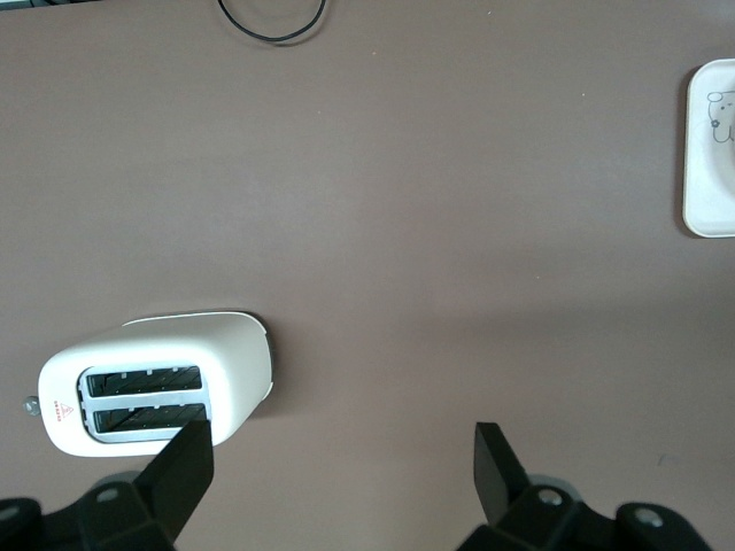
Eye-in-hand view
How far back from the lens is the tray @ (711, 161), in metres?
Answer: It's about 0.568 m away.
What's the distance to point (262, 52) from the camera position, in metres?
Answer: Estimated at 0.584 m.
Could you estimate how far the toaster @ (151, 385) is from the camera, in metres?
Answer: 0.498 m from the camera.
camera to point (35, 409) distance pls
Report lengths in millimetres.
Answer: Point (35, 409) sits about 644 mm away.
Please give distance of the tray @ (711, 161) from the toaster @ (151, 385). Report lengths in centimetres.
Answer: Around 74.1 cm.
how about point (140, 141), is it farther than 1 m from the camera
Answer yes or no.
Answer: no
